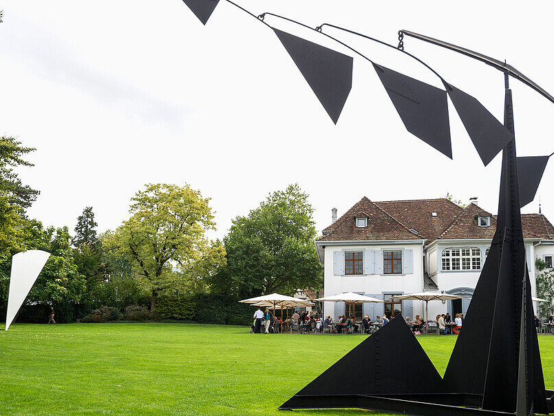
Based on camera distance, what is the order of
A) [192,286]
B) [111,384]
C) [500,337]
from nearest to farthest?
[500,337] → [111,384] → [192,286]

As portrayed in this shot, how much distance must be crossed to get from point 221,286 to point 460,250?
19241 millimetres

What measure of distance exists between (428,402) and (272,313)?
2936 centimetres

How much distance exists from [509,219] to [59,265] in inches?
1297

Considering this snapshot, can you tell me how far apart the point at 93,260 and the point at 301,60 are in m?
39.3

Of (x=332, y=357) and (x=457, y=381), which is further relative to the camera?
(x=332, y=357)

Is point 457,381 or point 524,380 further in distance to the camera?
point 457,381

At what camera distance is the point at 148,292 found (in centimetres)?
4278

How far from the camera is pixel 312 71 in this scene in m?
4.99

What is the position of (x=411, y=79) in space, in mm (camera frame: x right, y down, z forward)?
(1319, -1257, 5510)

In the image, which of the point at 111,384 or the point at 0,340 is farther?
the point at 0,340

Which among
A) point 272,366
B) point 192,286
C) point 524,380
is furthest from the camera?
point 192,286

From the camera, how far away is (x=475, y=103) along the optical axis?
19.6 ft

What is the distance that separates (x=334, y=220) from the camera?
47662mm

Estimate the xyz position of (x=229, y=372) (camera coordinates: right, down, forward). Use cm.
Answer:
(-84, 290, 1004)

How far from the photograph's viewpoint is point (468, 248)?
33706 millimetres

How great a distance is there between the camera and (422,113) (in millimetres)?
5525

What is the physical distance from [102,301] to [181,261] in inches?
251

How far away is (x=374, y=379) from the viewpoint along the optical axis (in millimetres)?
7089

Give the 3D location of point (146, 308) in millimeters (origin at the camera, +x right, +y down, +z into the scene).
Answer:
(-9572, 7406, 41562)

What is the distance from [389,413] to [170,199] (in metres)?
37.4

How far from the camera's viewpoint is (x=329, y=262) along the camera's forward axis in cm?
3507

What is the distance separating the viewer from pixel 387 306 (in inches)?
1337
